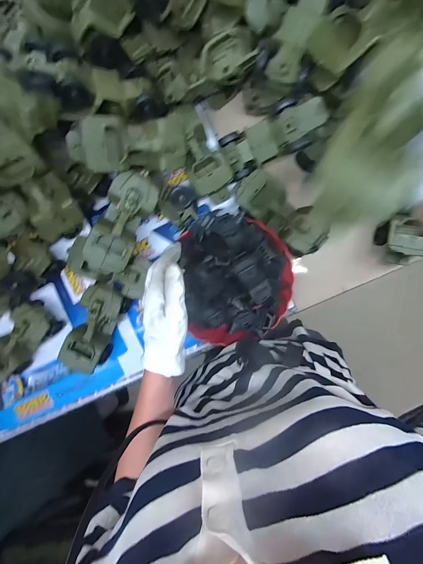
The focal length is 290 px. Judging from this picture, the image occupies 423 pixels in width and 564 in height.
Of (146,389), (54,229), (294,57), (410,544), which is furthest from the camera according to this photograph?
(54,229)

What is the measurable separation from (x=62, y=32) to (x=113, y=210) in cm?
28.3

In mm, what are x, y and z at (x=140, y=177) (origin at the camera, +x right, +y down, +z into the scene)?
(-123, -180, 507)

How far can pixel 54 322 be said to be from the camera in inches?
24.09

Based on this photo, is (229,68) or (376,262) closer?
(229,68)

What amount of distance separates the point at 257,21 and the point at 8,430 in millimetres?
918

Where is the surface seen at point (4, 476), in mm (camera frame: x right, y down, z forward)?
(-458, 429, 650)

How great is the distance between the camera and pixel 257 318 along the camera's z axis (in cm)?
55.6

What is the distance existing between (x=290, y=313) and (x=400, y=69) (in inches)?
16.63

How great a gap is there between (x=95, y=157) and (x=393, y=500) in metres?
0.51

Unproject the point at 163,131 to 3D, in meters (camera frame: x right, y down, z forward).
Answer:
(-0.081, -0.252, 0.493)

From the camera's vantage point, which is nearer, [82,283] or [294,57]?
[294,57]

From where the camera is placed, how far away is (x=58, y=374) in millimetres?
641

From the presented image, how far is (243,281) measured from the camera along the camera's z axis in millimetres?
518

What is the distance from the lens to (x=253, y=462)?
228mm

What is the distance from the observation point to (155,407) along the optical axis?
38.6 cm

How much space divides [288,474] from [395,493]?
0.217ft

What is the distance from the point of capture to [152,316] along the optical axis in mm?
374

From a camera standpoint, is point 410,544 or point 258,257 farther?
point 258,257

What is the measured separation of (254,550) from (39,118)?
0.53 metres

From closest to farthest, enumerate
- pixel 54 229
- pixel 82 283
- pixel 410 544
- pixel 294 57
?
pixel 410 544 < pixel 294 57 < pixel 54 229 < pixel 82 283

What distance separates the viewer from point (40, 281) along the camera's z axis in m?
0.60

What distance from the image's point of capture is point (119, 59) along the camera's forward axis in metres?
0.50
